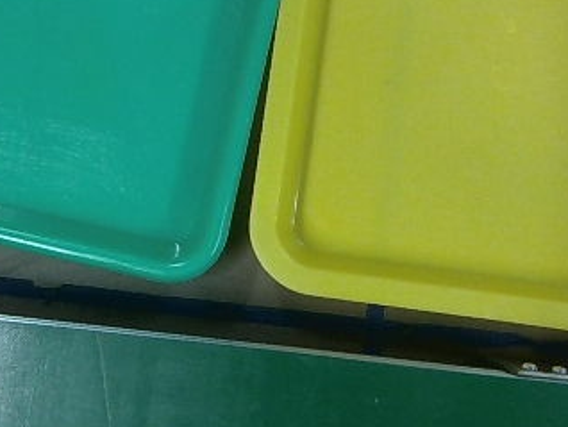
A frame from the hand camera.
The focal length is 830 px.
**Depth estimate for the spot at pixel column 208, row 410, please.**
389 mm

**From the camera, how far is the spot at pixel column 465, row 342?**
459 mm

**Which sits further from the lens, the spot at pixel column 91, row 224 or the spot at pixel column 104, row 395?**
the spot at pixel column 91, row 224

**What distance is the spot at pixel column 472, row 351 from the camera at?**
459 mm

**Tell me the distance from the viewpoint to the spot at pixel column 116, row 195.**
456 mm

